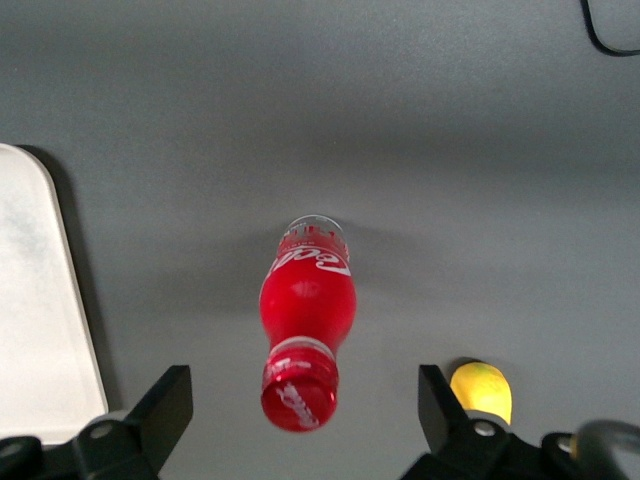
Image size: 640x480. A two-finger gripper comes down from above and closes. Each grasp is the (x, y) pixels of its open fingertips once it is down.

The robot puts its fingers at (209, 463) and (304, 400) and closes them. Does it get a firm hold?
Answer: No

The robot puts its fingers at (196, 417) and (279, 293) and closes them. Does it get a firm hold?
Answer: No

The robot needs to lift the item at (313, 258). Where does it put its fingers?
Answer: [[243, 333], [363, 341]]

